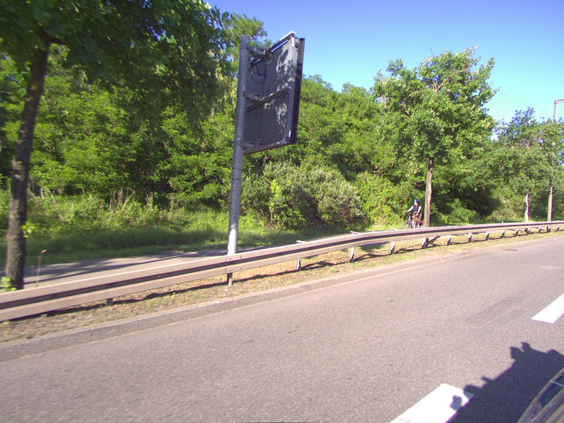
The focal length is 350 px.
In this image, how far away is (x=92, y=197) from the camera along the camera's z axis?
44.1 ft

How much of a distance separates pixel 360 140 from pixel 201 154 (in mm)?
12756

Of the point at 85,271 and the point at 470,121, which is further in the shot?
the point at 470,121

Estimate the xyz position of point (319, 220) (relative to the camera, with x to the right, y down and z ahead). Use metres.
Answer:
(1.84, 0.40, 16.89)

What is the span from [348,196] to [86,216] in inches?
426

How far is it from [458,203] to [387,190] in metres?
10.1

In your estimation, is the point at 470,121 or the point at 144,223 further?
the point at 144,223

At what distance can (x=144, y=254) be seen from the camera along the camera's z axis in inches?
355

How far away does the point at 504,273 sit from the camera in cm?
828

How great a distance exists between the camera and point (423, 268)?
8.80 meters

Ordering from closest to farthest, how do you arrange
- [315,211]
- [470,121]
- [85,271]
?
[85,271] → [470,121] → [315,211]

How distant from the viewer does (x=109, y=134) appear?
505 inches

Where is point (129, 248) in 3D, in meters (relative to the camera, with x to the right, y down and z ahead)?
(-4.13, 0.97, 9.47)

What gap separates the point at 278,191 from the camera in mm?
15714

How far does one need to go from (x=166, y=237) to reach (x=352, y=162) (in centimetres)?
1766

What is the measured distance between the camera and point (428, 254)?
406 inches

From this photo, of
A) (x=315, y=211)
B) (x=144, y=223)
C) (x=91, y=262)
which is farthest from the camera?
(x=315, y=211)

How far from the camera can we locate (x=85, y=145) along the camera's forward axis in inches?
515

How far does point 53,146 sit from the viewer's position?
1356cm

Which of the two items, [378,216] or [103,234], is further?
[378,216]

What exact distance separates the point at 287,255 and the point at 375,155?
59.0ft

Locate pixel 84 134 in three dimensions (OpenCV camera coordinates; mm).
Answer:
(-7642, -2888, 13469)

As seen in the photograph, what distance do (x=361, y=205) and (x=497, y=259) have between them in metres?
9.53
